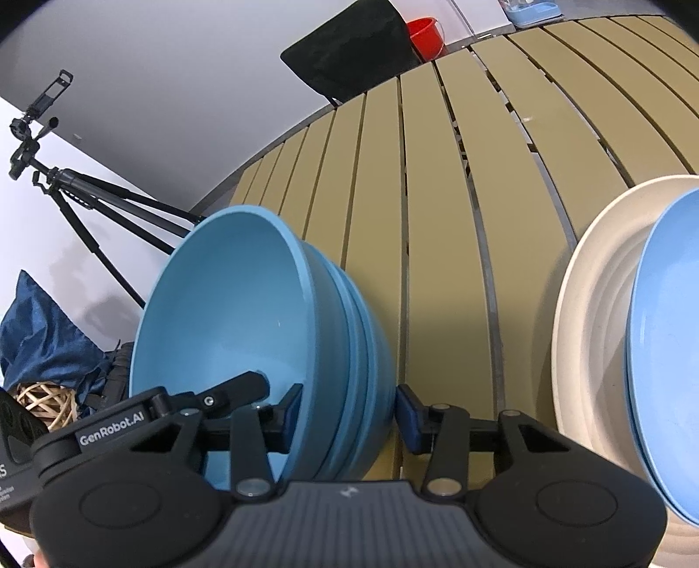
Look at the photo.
Q1. Which is at a greater distance from the camera, the spot at (262,63) or the spot at (198,183)? Tell me briefly.
A1. The spot at (198,183) is deeper.

Q2. The spot at (247,132) — depth? (Unit: mm) Tell me briefly.
A2. The spot at (247,132) sits about 1759mm away.

Q3. How far does the camera sit from the spot at (520,266)? (Unit: mm) Tell me briefly.
A3. Estimated at 176mm.

